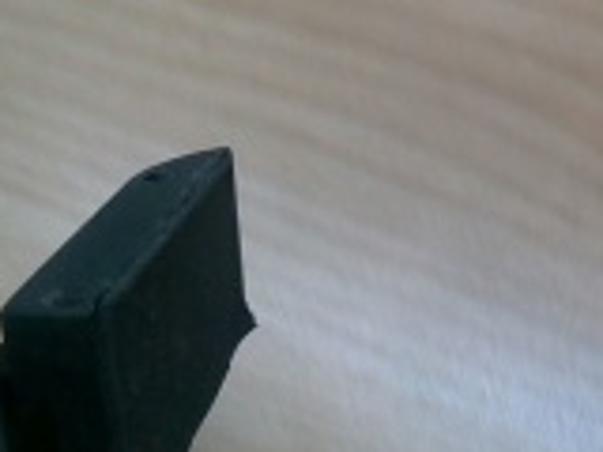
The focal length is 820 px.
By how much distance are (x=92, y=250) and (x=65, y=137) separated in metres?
0.097

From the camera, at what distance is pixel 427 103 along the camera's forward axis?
156 mm

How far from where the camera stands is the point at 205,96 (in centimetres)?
16.7

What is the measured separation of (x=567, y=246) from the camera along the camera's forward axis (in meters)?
0.136

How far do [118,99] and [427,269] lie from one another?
0.073 m

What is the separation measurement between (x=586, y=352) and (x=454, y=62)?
64 mm

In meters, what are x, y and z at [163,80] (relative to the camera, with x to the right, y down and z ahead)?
(-0.027, -0.030, 0.171)

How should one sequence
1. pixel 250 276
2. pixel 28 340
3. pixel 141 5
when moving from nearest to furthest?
1. pixel 28 340
2. pixel 250 276
3. pixel 141 5

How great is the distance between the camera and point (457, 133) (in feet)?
0.496

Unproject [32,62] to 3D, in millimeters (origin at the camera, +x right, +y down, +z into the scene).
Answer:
(-55, -34, 180)

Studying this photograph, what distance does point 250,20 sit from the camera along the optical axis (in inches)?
6.90

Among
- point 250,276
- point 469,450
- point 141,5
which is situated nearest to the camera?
point 469,450

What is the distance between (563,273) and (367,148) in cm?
4.3

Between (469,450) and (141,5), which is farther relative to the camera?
(141,5)

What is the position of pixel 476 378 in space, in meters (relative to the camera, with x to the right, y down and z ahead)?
(0.028, 0.024, 0.129)

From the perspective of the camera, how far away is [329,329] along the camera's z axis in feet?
0.452

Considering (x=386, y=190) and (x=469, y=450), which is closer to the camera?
(x=469, y=450)

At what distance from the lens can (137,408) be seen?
0.074m

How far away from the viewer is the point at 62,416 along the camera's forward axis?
7.1 cm

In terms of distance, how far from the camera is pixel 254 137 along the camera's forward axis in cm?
16.0

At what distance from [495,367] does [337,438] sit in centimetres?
2.7

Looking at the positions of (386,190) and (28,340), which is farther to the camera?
(386,190)
